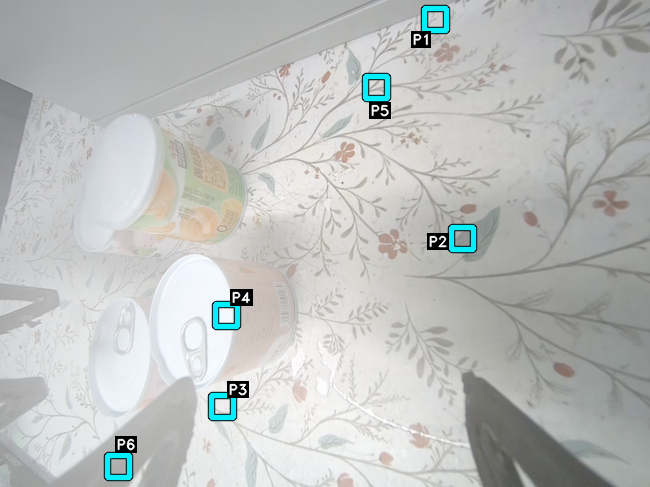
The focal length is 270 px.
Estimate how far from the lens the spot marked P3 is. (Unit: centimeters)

22.5

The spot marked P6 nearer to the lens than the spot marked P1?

yes

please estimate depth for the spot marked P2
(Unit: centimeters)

15.9

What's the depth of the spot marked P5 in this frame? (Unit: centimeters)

20.0

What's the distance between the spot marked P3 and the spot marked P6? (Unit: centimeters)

18.1

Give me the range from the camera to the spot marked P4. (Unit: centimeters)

15.5

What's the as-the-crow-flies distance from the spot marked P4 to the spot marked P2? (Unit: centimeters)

14.2

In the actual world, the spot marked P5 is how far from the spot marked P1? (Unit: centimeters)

5.6

